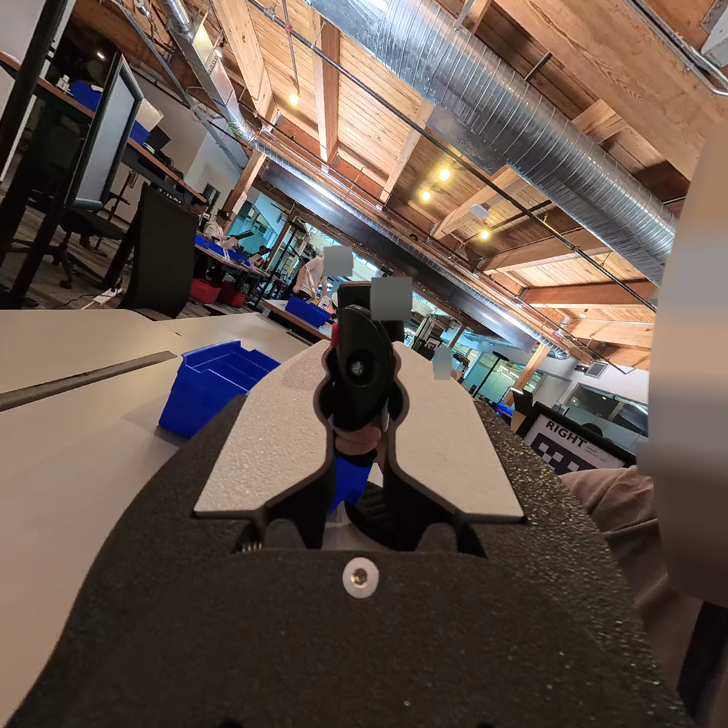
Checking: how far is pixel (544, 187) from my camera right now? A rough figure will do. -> ~240 cm
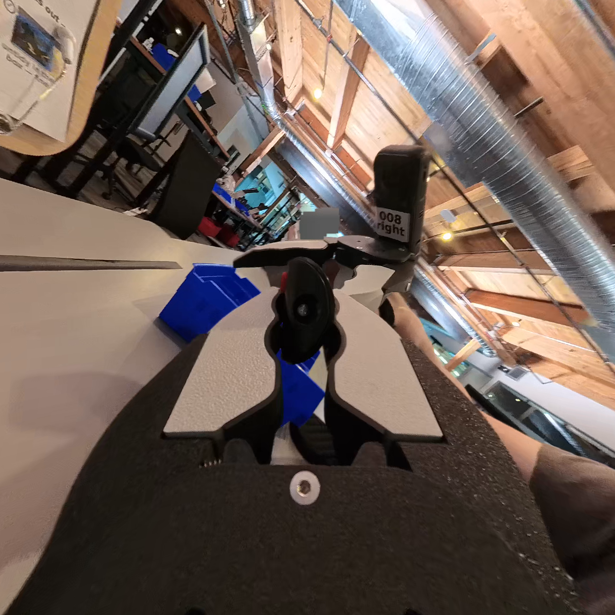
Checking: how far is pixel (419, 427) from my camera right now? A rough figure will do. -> ~6 cm
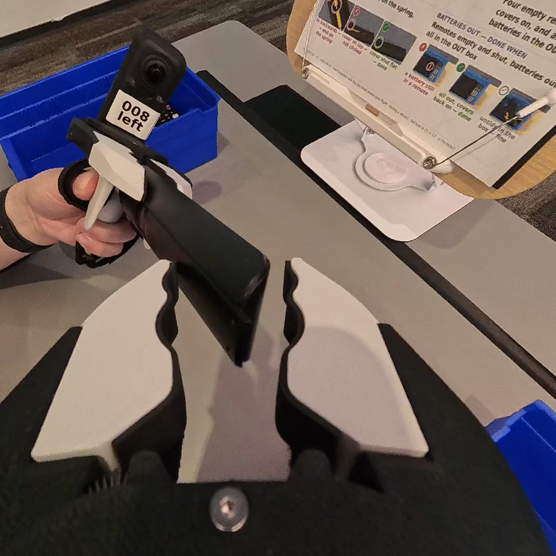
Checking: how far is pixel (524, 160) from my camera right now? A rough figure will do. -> ~31 cm
